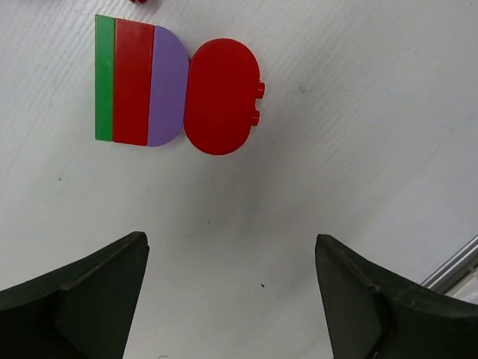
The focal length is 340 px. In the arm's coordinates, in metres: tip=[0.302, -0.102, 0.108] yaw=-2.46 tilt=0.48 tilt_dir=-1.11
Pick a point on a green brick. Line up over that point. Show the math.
Green brick: pixel (103, 22)
Spot straight below the gripper: (219, 171)
Offset right in the image ≈ -0.058 m
Offset up in the image ≈ 0.091 m
Image right, in the arm's axes = (cos(yaw), sin(yaw)) = (cos(-2.46), sin(-2.46)) = (-0.777, -0.630)
Image up, in the arm's axes = (-sin(yaw), cos(yaw)) = (0.630, -0.777)
Move = offset right × image right + offset up × image up = -0.058 × (-0.777, -0.630) + 0.091 × (0.630, -0.777) = (0.102, -0.034) m
New position = tip + move = (0.302, -0.102) + (0.102, -0.034) = (0.404, -0.136) m
Distance to move = √(0.102² + (-0.034)²) = 0.108 m
Lined up before the move (within 0.02 m)? 0.108 ≥ 0.02, so no
